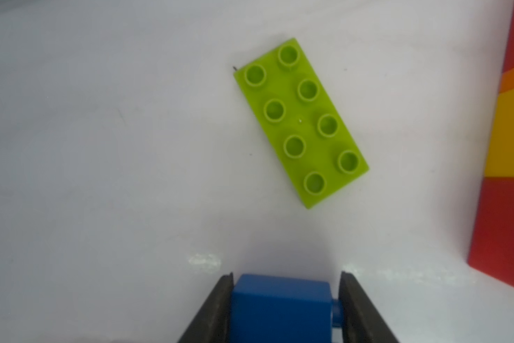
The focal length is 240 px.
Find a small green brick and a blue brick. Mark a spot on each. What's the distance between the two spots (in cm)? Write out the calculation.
Small green brick: pixel (319, 155), depth ≈ 9.8 cm
Blue brick: pixel (282, 309), depth ≈ 7.8 cm
Gap in the image plane ≈ 5.1 cm
Depth gap = 9.8 - 7.8 = 2.0 cm
Distance = √(gap in the image plane² + depth gap²) = √(5.1² + 2.0²) = 5.5 cm
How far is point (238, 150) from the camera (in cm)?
10.8
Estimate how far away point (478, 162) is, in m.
0.110
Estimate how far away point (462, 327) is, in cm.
10.4
